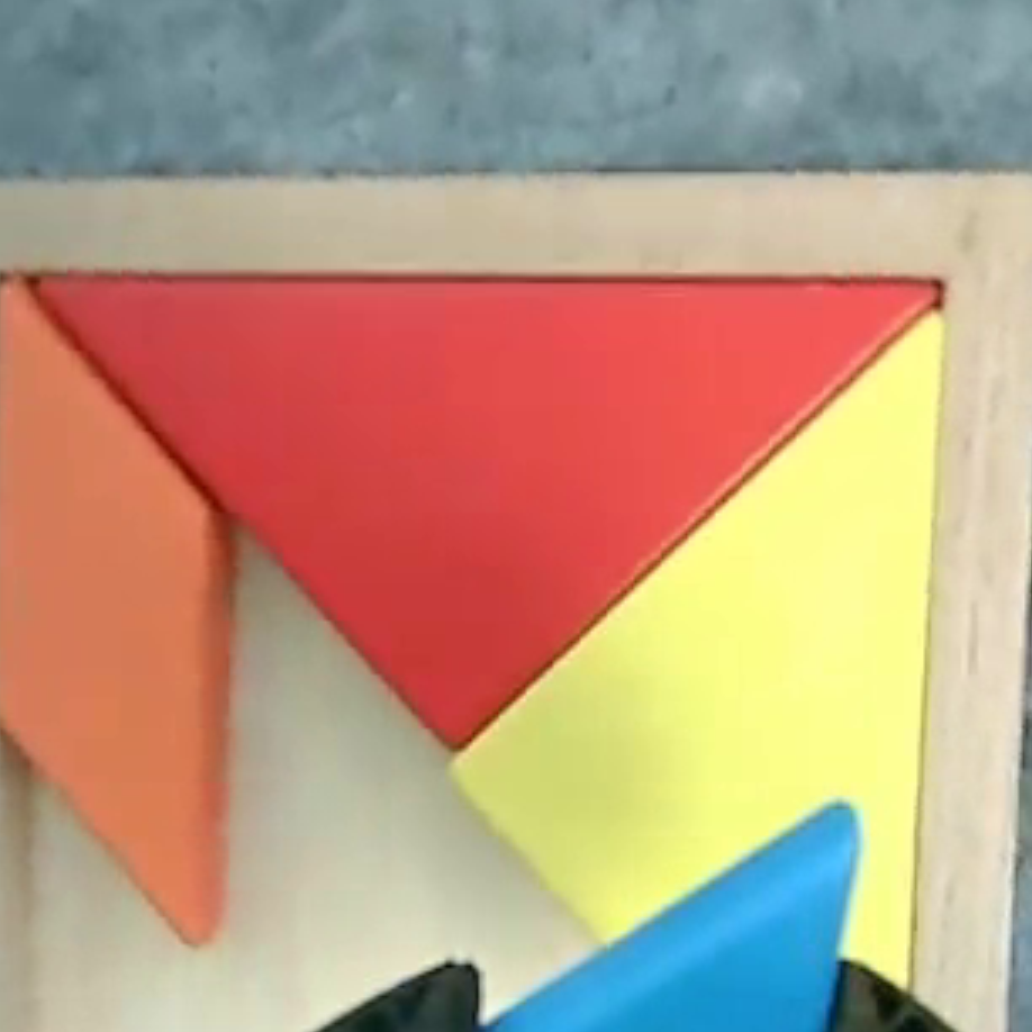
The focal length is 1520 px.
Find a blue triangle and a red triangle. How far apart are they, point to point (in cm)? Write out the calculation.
Blue triangle: pixel (689, 1013), depth: about 11.3 cm
Red triangle: pixel (490, 463), depth: about 15.9 cm
Difference across the image: about 5.2 cm
Depth difference = 15.9 - 11.3 = 4.6 cm
Straight-line distance = sqrt(difference across the image^2 + depth difference^2) = sqrt(5.2^2 + 4.6^2) = 6.9 cm
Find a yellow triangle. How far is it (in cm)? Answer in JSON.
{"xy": [740, 747], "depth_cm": 15.8}
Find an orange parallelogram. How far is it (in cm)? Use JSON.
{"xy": [119, 642], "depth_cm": 16.8}
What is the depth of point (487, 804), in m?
0.16
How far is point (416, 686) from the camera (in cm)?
16.2
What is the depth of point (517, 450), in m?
0.16
